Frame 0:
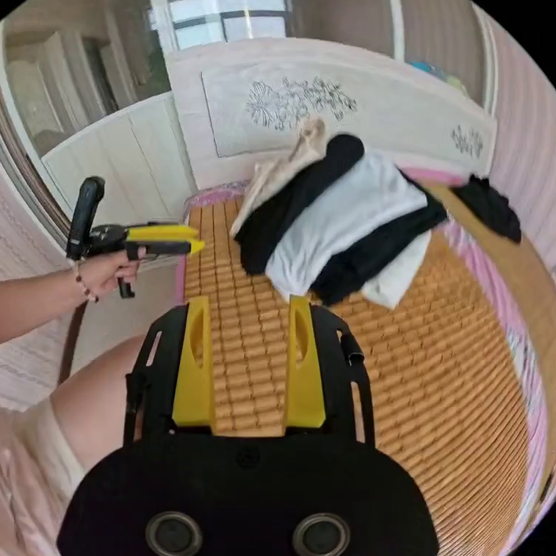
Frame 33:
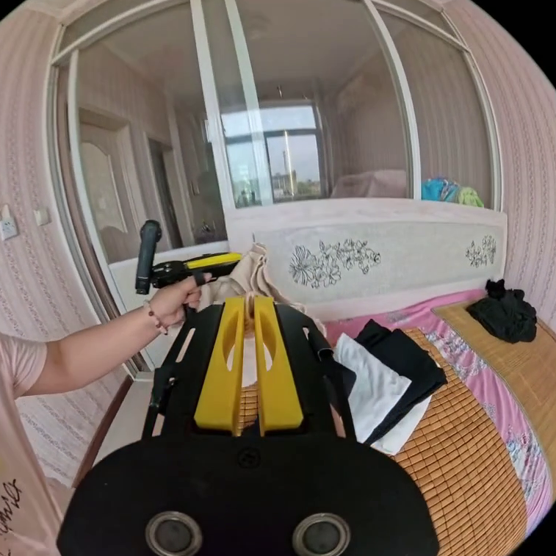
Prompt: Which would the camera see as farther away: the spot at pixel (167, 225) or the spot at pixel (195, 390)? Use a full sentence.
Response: In terms of distance to the camera, between the spot at pixel (167, 225) and the spot at pixel (195, 390) the larger belongs to the spot at pixel (167, 225).

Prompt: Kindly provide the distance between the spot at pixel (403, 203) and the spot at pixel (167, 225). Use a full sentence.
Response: The distance from the spot at pixel (403, 203) to the spot at pixel (167, 225) is 110.9 cm.

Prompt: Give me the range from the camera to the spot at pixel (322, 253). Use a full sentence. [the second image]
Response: The distance from the camera to the spot at pixel (322, 253) is 84.8 cm.

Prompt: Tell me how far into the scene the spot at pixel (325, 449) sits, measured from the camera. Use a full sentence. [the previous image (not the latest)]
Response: The distance from the camera to the spot at pixel (325, 449) is 4.3 cm.

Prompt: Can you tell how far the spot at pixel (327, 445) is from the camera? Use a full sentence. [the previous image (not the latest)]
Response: From the lens, the spot at pixel (327, 445) is about 4.4 cm away.

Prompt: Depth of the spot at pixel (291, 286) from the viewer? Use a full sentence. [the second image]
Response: In camera coordinates, the spot at pixel (291, 286) has a depth of 87.9 cm.

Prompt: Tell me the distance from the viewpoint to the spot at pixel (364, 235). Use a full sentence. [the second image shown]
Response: The distance between the lens and the spot at pixel (364, 235) is 84.8 cm.

